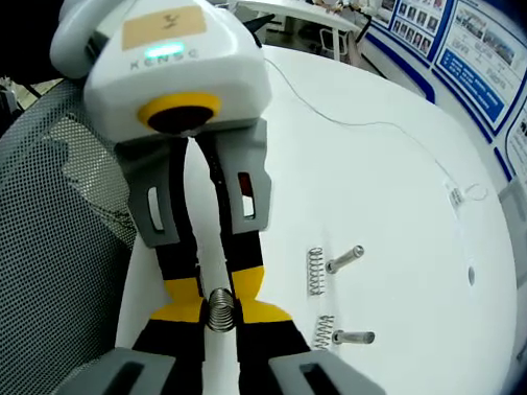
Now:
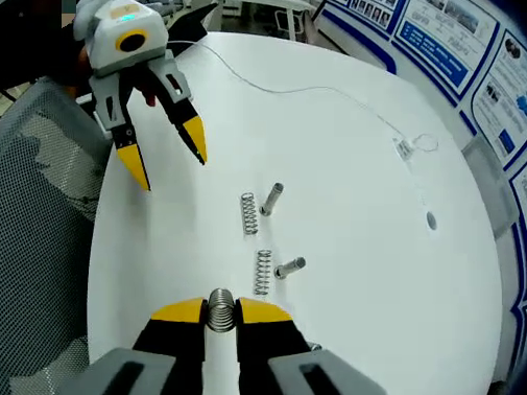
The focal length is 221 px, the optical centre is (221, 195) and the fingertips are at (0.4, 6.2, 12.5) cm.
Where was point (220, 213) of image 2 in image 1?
[284, 268]
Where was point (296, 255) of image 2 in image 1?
[365, 328]
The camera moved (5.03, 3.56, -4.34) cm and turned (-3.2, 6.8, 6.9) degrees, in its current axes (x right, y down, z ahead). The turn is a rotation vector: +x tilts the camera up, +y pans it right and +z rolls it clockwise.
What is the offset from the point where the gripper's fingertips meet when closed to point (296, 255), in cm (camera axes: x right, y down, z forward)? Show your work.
Same point in image 1: (365, 328)
Lens distortion: too large to triangulate
Depth ≈ 25.3 cm
Right of the camera ≈ 9.2 cm
Down from the camera ≈ 7.3 cm
From the fingertips = (right, down, depth) - fingertips = (9.2, 7.3, 25.3) - (0.4, 6.2, 12.5) = (8.8, 1.1, 12.8) cm
Between the fingers? no
